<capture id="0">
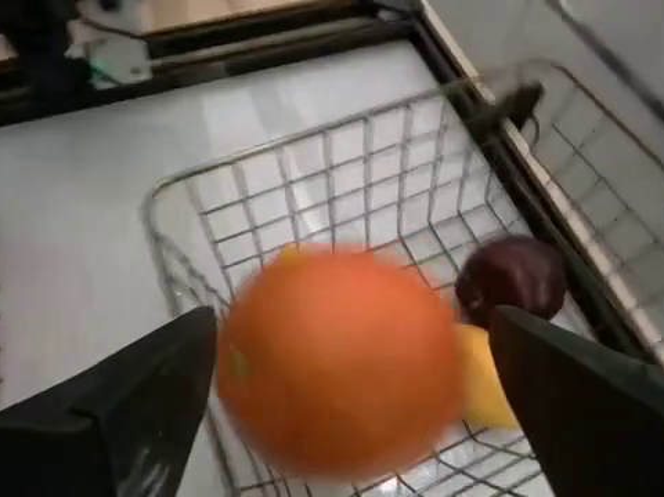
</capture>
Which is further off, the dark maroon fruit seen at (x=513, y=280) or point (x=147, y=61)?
Point (x=147, y=61).
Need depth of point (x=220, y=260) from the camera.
Roughly 0.330 meters.
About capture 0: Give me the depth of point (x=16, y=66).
Roughly 0.456 meters.
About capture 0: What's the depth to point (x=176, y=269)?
Roughly 0.372 meters.
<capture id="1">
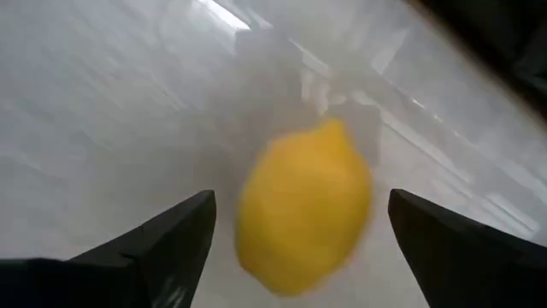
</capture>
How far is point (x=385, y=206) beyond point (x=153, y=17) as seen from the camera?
Roughly 0.032 meters.
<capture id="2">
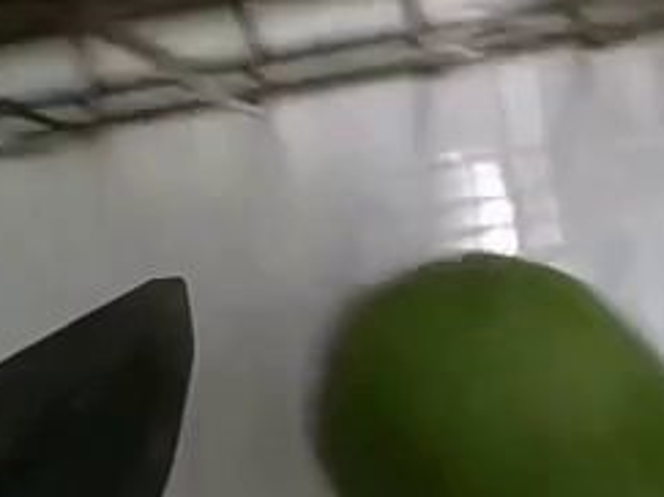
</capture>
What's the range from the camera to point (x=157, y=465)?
Roughly 0.098 meters.
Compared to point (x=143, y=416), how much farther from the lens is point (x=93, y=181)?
Roughly 0.067 meters.
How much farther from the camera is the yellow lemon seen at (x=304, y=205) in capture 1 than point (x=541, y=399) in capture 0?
0.025 meters.
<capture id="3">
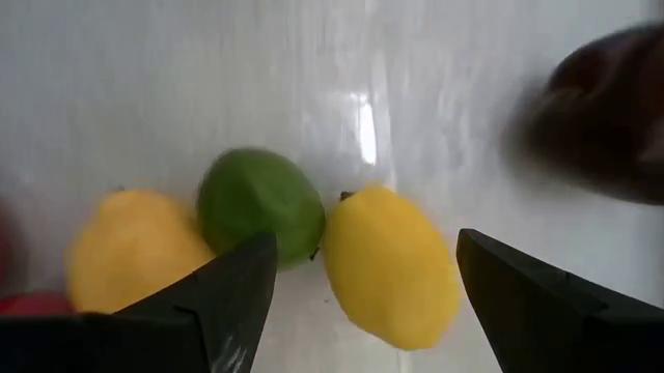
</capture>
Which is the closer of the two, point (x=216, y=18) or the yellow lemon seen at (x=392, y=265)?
The yellow lemon seen at (x=392, y=265).
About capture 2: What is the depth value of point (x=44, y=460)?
Roughly 0.074 meters.
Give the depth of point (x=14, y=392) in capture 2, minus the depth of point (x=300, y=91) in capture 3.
-0.091 meters.
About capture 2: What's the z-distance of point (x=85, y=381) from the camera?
Roughly 0.080 meters.
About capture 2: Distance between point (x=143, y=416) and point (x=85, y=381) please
Roughly 0.014 meters.
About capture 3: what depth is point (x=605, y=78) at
Roughly 0.131 meters.
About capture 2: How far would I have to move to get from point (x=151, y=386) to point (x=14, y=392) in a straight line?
Roughly 0.020 meters.
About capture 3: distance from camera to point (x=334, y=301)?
Roughly 0.170 meters.
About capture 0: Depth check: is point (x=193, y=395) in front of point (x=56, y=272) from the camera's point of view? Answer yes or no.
Yes.
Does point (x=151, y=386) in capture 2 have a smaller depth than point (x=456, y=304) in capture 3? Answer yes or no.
Yes.
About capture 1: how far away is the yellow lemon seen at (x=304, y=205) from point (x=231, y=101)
Roughly 0.057 meters.
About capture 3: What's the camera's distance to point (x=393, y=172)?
Roughly 0.171 meters.
